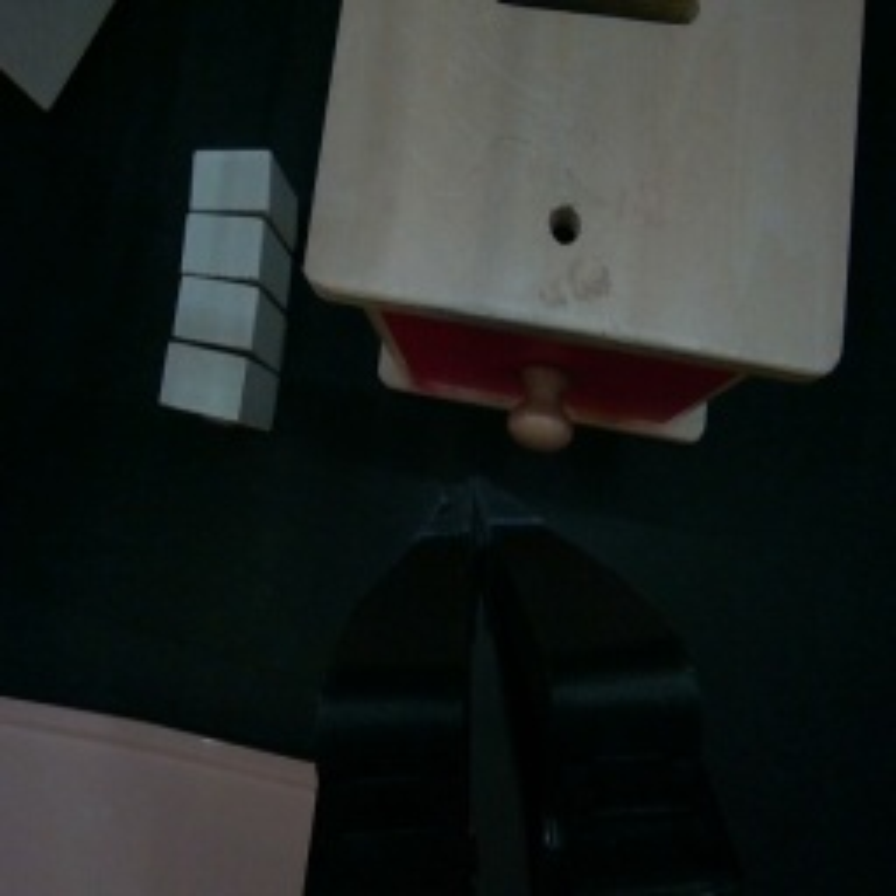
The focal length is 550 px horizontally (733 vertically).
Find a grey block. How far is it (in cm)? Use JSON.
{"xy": [232, 292], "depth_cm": 24.4}
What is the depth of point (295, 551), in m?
0.26
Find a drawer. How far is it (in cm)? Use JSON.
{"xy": [579, 159], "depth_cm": 15.6}
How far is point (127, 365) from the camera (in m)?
0.28
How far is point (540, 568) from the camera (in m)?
0.10
